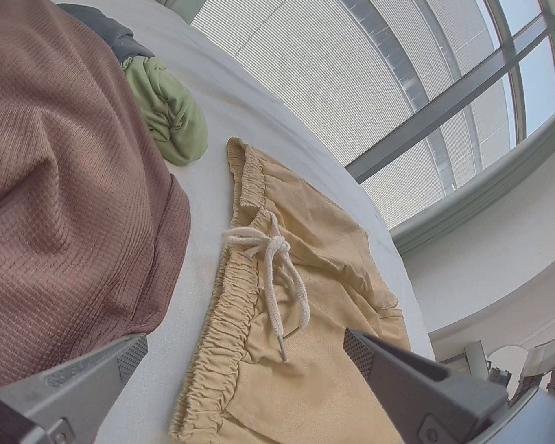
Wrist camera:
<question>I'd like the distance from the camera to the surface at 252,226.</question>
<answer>17.6 cm</answer>
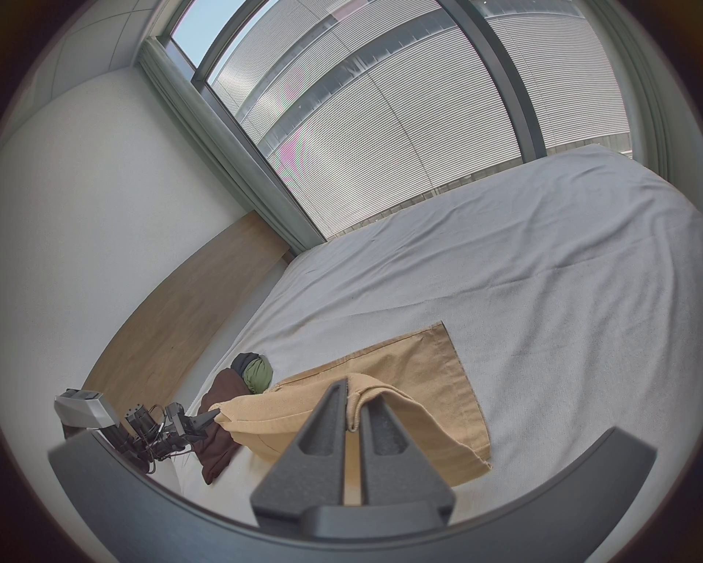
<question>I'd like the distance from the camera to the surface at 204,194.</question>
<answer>101.6 cm</answer>
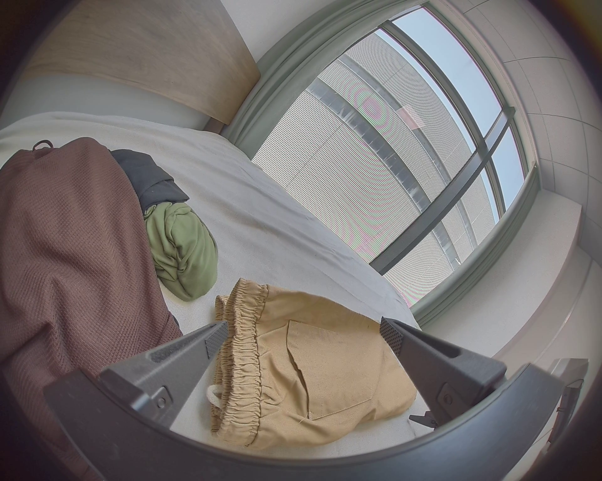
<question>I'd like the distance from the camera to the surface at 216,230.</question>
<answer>27.2 cm</answer>
